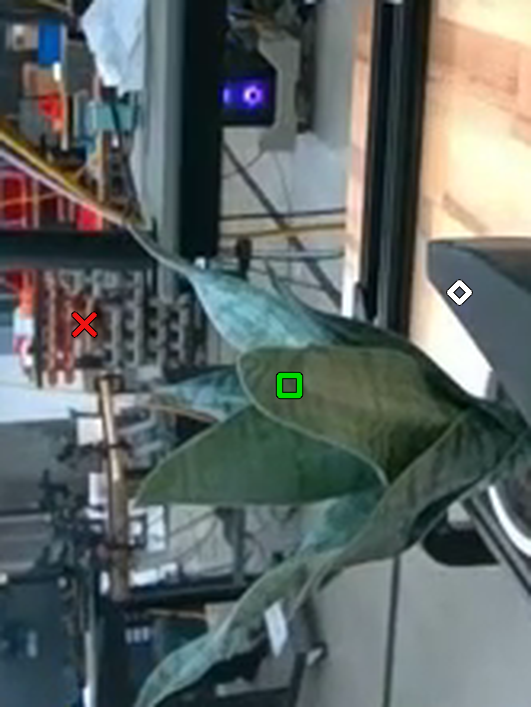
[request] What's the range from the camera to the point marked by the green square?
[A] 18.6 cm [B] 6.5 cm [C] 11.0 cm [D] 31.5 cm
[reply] D
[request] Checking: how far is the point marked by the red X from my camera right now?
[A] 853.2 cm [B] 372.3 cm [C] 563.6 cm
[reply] B
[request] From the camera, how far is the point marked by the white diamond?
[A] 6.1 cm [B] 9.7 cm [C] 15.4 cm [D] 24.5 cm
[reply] B
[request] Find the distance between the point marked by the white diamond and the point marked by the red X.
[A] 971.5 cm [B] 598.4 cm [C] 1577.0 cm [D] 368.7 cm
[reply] D
